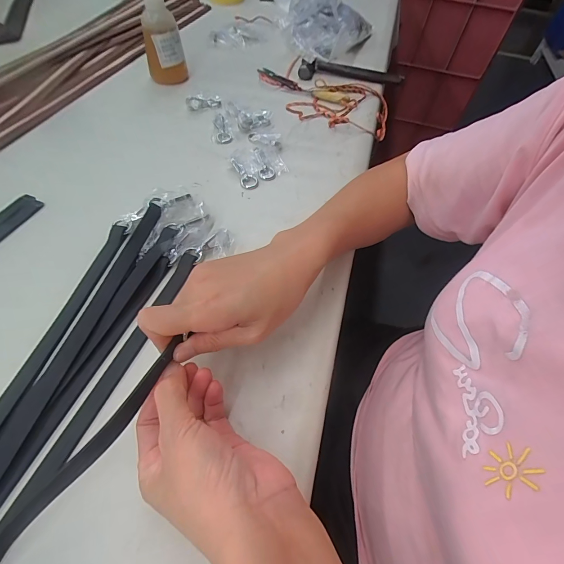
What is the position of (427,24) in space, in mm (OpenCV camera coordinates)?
(529, -936, 1189)

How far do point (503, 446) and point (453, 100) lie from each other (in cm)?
155.4

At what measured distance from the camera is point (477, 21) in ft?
3.824

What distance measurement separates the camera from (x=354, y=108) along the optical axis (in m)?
0.567

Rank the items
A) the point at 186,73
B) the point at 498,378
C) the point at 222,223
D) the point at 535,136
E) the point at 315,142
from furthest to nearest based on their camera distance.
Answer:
the point at 186,73 > the point at 315,142 > the point at 222,223 > the point at 535,136 > the point at 498,378

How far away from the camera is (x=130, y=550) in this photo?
219 millimetres

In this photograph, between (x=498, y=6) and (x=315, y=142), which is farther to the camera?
(x=498, y=6)

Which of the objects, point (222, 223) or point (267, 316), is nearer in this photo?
point (267, 316)

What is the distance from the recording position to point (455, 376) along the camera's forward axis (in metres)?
0.244

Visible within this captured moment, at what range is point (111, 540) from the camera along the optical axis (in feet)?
0.726

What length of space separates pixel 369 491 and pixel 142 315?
10.62 inches

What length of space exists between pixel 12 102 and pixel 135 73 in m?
0.194

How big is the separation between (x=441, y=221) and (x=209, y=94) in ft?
1.440

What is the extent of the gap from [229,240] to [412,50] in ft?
4.383

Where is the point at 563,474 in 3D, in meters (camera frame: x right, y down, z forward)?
(0.136, 0.093, 0.158)

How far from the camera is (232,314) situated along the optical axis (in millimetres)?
232

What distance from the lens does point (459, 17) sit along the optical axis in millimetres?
1171

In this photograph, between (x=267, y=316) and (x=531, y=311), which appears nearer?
(x=531, y=311)

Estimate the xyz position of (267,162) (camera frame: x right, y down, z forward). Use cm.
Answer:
(-2.0, -16.5, 45.4)

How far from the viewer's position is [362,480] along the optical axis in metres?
0.329

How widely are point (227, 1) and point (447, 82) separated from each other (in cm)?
93.4

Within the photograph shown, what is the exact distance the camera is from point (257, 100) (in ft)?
1.875

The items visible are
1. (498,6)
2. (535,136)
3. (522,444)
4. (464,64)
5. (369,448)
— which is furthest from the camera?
(464,64)
